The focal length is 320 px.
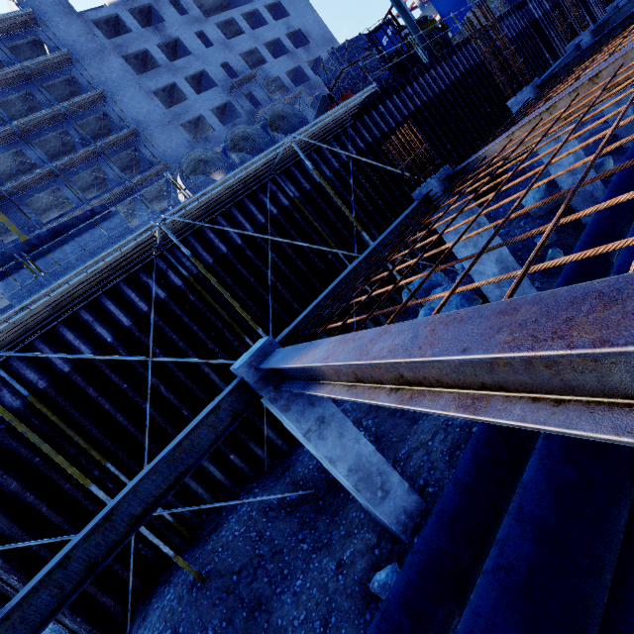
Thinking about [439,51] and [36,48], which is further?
[36,48]

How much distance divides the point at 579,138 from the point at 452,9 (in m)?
41.9

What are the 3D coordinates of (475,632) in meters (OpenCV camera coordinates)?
(1.08, 2.15, 2.16)

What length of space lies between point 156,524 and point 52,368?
161 inches

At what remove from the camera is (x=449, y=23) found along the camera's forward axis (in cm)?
4169

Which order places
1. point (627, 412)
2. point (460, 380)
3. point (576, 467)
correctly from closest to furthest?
point (627, 412)
point (460, 380)
point (576, 467)

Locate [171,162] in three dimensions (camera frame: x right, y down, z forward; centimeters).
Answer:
(-1465, -1555, 3200)

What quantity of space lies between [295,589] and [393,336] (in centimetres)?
573

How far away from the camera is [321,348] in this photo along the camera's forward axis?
2590 millimetres

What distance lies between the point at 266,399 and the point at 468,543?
277 centimetres

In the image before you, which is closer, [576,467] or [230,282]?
[576,467]

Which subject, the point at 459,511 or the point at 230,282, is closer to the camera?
the point at 459,511

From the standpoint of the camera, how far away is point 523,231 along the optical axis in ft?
33.6

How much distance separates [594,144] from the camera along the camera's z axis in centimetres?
1231

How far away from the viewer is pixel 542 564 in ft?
7.30

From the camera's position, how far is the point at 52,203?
2711 centimetres

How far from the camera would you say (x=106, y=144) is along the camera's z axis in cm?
2872

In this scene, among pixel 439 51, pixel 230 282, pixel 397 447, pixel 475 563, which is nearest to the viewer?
pixel 475 563

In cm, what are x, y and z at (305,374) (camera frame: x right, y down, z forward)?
(-12, 60, 326)

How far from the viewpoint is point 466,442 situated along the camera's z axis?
5.20m

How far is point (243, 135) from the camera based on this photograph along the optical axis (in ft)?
34.1

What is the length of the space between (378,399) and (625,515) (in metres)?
2.20

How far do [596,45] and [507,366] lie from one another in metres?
10.1
